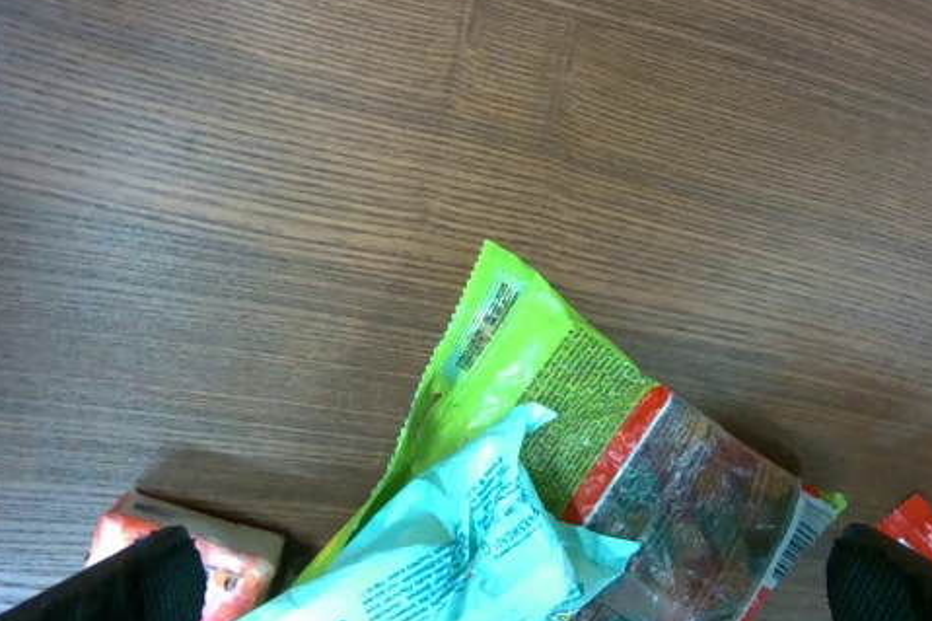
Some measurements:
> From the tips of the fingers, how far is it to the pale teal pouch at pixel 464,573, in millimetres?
91 millimetres
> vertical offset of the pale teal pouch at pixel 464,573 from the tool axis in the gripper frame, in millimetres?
Down: 67 millimetres
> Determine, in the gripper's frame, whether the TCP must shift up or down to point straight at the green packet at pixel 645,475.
Down
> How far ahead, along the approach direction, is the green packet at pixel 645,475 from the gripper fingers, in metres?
0.107 metres
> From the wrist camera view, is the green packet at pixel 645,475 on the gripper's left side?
No
